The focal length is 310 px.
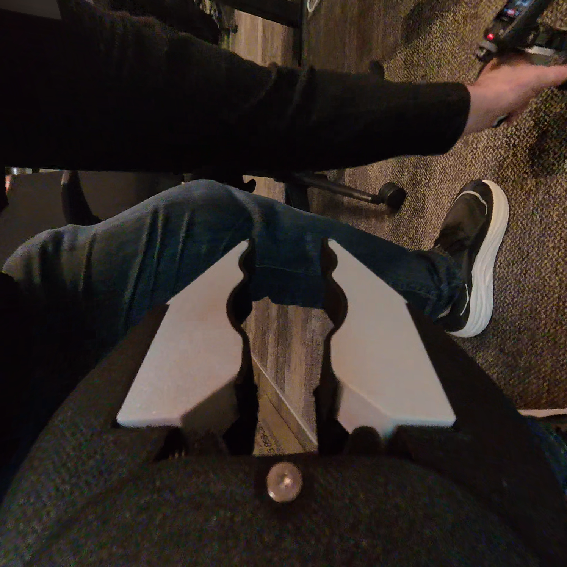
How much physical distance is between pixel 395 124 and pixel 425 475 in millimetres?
376

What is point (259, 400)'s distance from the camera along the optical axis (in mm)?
1958

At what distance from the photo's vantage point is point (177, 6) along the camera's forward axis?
2.462 m

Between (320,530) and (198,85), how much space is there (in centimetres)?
32.1

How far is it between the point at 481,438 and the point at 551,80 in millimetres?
524

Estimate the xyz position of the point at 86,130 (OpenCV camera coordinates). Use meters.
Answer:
(-0.170, -0.133, 0.261)

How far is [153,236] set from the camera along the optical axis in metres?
0.378

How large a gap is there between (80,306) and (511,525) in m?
0.399

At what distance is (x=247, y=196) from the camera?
17.83 inches

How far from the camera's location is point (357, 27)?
0.999m

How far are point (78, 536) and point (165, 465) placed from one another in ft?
0.043

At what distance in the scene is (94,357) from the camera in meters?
0.350

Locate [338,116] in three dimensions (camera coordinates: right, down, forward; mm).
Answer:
(61, -185, 327)

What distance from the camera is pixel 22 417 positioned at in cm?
28.4

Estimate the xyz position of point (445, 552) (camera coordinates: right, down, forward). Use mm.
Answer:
(22, 37, 44)

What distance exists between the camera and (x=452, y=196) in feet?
2.240

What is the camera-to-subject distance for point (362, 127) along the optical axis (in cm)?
33.6
